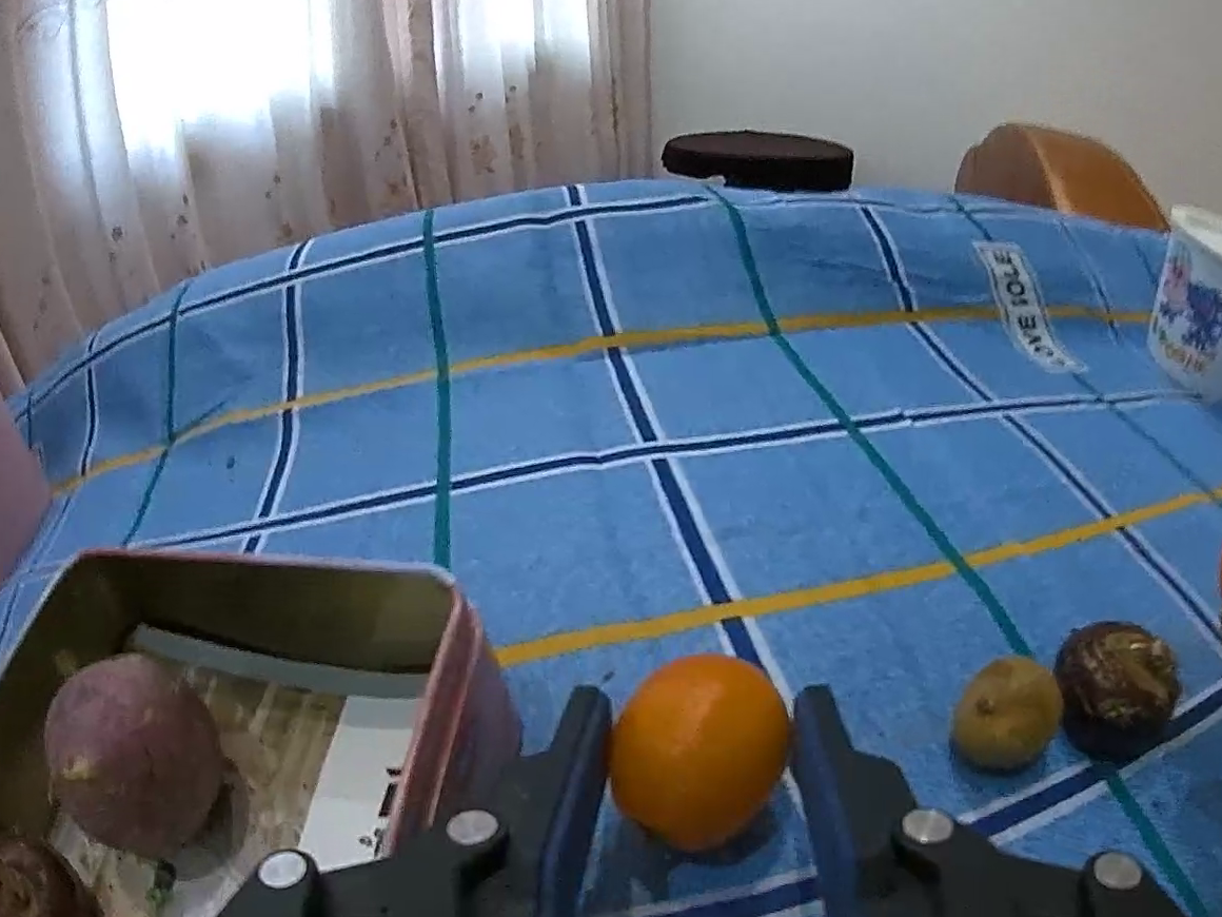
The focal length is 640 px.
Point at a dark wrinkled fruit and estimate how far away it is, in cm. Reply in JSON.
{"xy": [1118, 677], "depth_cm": 13.8}
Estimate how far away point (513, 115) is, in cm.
140.5
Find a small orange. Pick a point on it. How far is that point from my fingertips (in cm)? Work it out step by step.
Where the fingertips would meet: pixel (699, 710), depth ≈ 13.1 cm
Small orange: pixel (700, 756), depth ≈ 11.0 cm
Forward = object depth - fingertip depth = 11.0 - 13.1 = -2.1 cm
Right of the fingertips ≈ 0.0 cm
Down from the fingertips ≈ 0.3 cm
Straight-line distance = √(forward² + right² + down²) = √((-2.1)² + 0.0² + 0.3²) = 2.1 cm
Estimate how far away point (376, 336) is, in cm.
26.9
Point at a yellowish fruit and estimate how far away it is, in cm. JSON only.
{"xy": [1007, 726], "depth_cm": 13.3}
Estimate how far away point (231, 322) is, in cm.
25.5
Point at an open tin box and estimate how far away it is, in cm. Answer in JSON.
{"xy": [299, 577], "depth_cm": 12.8}
